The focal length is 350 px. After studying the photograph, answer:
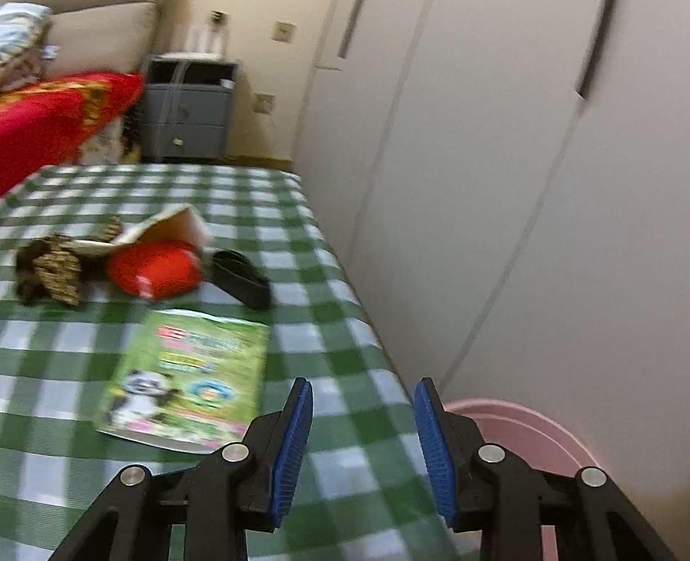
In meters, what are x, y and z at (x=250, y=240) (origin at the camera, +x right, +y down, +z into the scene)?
(-0.105, -0.044, 0.378)

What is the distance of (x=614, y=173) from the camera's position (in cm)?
25.5

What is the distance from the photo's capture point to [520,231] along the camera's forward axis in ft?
1.24

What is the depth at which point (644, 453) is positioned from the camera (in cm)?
20.2

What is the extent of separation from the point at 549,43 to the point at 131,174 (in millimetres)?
629

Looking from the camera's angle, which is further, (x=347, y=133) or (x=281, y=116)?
(x=281, y=116)

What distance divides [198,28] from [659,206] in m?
1.60

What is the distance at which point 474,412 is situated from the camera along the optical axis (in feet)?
0.97

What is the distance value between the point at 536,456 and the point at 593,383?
97mm

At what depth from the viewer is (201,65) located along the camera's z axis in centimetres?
100.6

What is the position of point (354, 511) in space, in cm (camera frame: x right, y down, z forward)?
(0.3, 12.4, 16.0)

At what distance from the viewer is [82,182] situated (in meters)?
0.42

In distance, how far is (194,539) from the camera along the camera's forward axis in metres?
0.05

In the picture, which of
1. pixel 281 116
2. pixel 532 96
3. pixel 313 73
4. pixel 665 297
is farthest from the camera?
pixel 281 116

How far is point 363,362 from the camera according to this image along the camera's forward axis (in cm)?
26.0

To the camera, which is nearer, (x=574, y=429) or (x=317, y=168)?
(x=574, y=429)

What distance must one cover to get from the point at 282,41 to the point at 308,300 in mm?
1431

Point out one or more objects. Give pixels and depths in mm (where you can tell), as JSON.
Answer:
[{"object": "pink bin", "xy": [529, 440], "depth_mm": 296}, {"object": "checked table", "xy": [52, 463]}, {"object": "green packet", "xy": [188, 383], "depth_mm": 198}]
